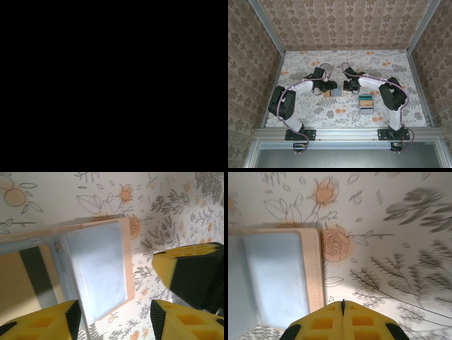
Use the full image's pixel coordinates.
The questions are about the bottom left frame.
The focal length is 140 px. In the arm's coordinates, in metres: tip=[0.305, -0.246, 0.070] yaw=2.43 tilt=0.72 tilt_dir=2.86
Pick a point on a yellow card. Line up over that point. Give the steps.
Yellow card: pixel (17, 280)
Going straight down, the gripper lands at: (85, 286)
Error right in the image ≈ -0.052 m
Error up in the image ≈ 0.019 m
Image right, in the arm's axes = (cos(yaw), sin(yaw)) = (cos(2.43), sin(2.43)) = (-0.757, 0.653)
Image up, in the arm's axes = (-sin(yaw), cos(yaw)) = (-0.653, -0.757)
Move = error right · image right + error up · image up = -0.052 · (-0.757, 0.653) + 0.019 · (-0.653, -0.757) = (0.027, -0.048) m
Goal = tip + move = (0.305, -0.246) + (0.027, -0.048) = (0.332, -0.294) m
Distance to move = √(0.027² + (-0.048)²) = 0.055 m
Lined up already (within 0.02 m)? 0.055 ≥ 0.02, so no
